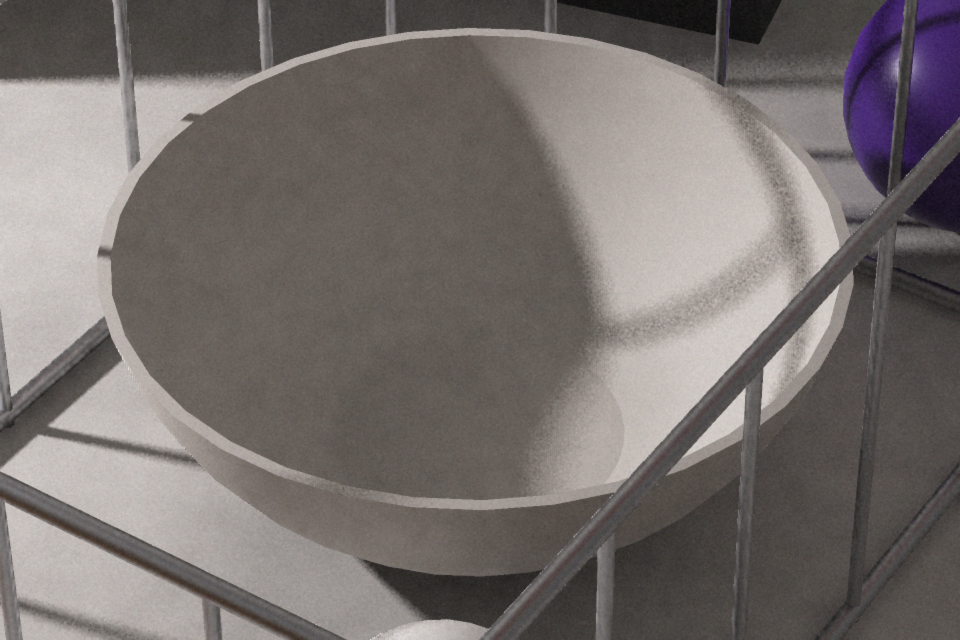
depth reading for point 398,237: 0.840m
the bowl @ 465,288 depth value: 0.840m
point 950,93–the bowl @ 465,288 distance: 0.127m
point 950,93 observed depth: 0.823m
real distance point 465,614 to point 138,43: 0.236m
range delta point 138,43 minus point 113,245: 0.159m
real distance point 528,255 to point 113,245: 0.117m
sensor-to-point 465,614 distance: 0.766m
